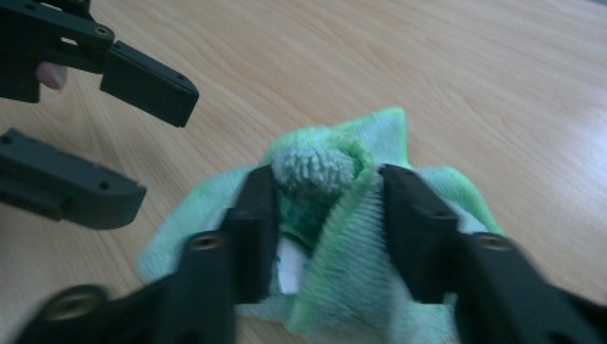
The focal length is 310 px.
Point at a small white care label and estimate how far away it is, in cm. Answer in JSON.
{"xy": [291, 260], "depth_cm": 9.7}
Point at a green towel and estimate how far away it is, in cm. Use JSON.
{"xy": [351, 306], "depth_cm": 8.9}
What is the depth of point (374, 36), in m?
0.29
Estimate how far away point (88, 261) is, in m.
0.15
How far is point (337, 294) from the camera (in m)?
0.09
